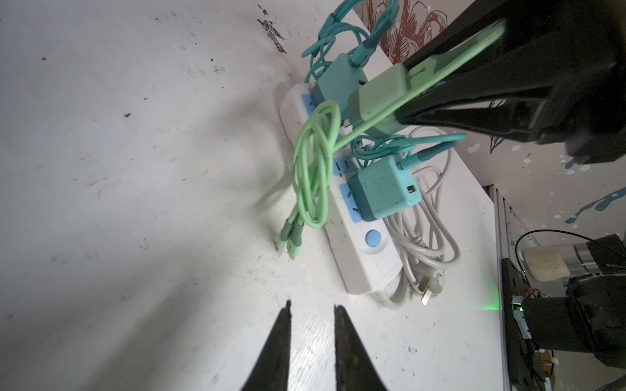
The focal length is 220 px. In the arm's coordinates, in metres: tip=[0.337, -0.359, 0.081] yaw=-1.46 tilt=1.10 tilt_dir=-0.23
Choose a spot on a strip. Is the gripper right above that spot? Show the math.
Strip: pixel (359, 267)
Spot straight below the gripper: (256, 319)
Offset right in the image ≈ 0.070 m
Offset up in the image ≈ 0.033 m
Image right, in the arm's axes = (cos(yaw), sin(yaw)) = (cos(-1.46), sin(-1.46)) = (0.111, -0.994)
Image up, in the arm's axes = (-sin(yaw), cos(yaw)) = (0.994, 0.111)
Move = offset right × image right + offset up × image up = 0.070 × (0.111, -0.994) + 0.033 × (0.994, 0.111) = (0.041, -0.066) m
Target = tip + move = (0.337, -0.359) + (0.041, -0.066) = (0.378, -0.425) m
Length of the move = √(0.041² + (-0.066)²) = 0.078 m
Lined up (within 0.02 m)? 0.078 ≥ 0.02, so no
